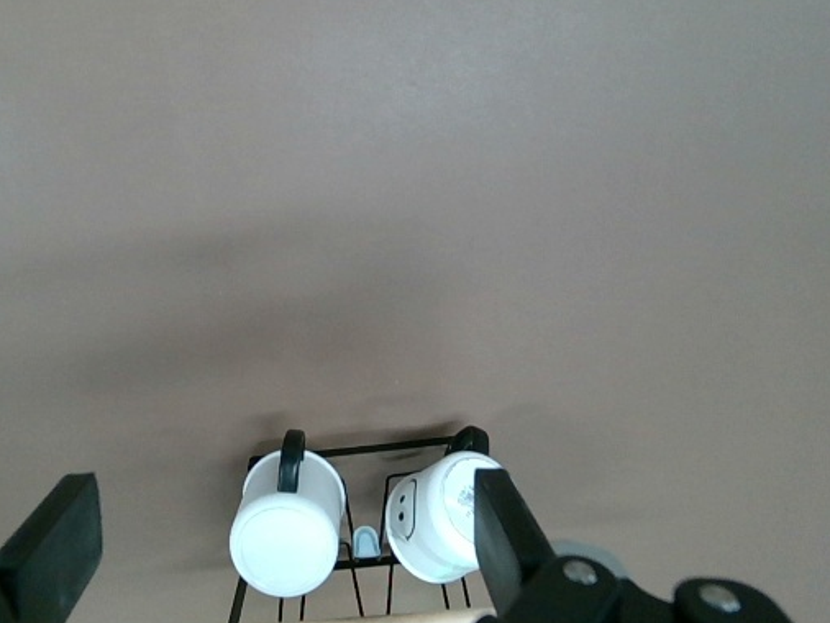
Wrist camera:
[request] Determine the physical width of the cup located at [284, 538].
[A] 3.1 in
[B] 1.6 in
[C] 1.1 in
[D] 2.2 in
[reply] [A] 3.1 in
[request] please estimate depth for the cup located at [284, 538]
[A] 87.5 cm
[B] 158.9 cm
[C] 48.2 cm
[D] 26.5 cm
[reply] [C] 48.2 cm
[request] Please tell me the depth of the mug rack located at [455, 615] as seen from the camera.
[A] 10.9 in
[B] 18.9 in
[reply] [B] 18.9 in
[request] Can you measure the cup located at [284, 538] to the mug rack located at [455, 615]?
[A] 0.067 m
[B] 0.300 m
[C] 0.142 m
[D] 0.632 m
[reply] [C] 0.142 m
